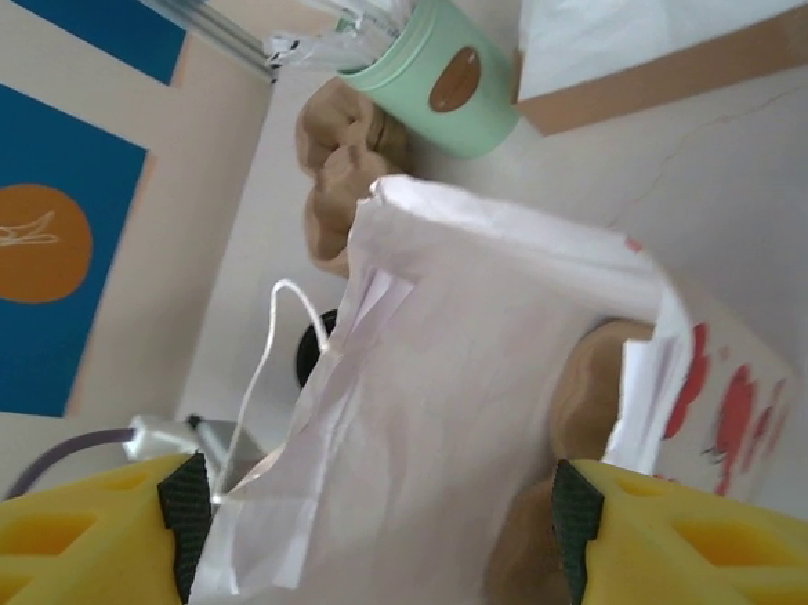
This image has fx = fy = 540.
Can you tell which is nearer the fingertips, the mint-green holder located at column 401, row 80 or the bag located at column 370, row 518?
bag
